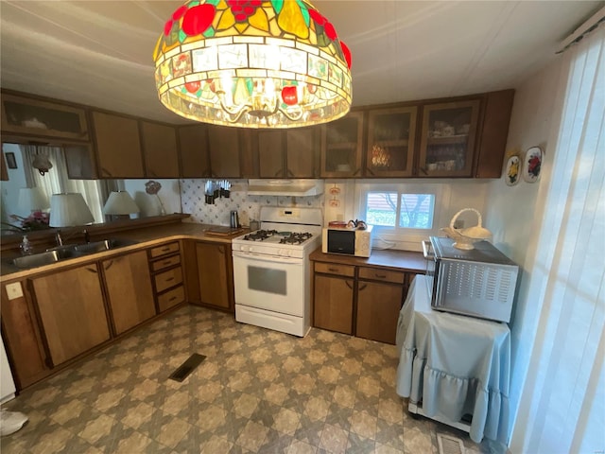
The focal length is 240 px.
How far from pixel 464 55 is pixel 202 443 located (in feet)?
9.07

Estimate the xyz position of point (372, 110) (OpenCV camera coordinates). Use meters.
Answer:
(0.66, -1.09, 2.28)

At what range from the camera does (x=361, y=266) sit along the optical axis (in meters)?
2.30

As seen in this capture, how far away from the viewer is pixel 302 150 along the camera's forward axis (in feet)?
8.45

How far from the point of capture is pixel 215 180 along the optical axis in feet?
10.6

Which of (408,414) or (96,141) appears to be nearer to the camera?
(408,414)

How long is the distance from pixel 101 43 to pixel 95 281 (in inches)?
75.0

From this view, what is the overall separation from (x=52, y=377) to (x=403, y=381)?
8.99 feet

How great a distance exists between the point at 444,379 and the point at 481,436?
13.1 inches

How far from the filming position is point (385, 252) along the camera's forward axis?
8.52 ft

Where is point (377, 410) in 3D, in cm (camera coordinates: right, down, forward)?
(54, 131, 174)

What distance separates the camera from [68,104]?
2.15 meters

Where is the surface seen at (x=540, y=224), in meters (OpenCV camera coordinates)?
(1.23, -0.01, 1.26)

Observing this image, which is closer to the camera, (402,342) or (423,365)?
(423,365)

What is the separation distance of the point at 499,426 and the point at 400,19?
225cm

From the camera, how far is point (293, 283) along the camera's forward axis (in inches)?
95.0

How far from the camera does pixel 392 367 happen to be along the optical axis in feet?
6.93

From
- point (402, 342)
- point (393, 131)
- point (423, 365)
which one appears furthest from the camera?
point (393, 131)

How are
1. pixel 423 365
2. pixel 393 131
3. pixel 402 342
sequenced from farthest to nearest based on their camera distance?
pixel 393 131 → pixel 402 342 → pixel 423 365

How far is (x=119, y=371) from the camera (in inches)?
81.3

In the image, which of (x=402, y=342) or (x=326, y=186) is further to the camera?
(x=326, y=186)

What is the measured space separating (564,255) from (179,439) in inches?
91.2

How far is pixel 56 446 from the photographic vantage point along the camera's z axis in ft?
4.88
